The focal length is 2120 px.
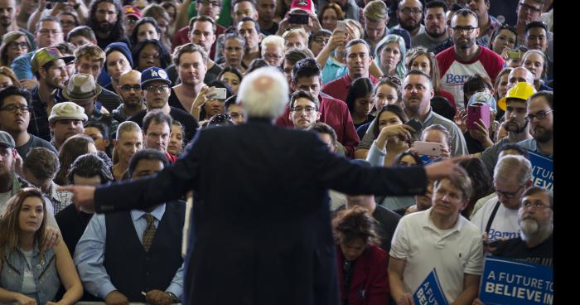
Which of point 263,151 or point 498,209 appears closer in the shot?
point 263,151

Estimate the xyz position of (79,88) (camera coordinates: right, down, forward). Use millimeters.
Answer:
(-1801, -548, 18098)

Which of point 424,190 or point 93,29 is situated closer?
point 424,190

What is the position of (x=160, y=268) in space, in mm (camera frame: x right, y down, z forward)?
(-793, 712, 12954)

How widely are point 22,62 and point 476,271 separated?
354 inches

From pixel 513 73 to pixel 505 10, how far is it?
6.96 m

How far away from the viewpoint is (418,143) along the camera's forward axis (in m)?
14.5

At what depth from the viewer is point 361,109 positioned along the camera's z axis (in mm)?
17800

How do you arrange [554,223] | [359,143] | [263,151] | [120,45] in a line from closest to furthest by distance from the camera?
[263,151]
[554,223]
[359,143]
[120,45]

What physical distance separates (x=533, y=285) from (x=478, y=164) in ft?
6.93

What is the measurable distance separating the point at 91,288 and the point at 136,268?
297mm

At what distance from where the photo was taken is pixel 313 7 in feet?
75.7

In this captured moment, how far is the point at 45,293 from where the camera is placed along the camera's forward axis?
1288cm

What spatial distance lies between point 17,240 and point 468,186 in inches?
108

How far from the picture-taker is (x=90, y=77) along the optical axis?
60.0ft

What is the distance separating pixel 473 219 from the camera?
13286mm

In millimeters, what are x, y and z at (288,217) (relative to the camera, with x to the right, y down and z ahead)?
(-6, 307, 10012)

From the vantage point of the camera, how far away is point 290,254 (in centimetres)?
1006

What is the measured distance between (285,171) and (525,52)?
33.2 feet

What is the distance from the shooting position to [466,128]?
56.3ft

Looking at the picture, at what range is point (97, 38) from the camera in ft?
75.2

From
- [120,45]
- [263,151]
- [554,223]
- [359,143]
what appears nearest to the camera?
[263,151]

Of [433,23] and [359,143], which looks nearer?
[359,143]
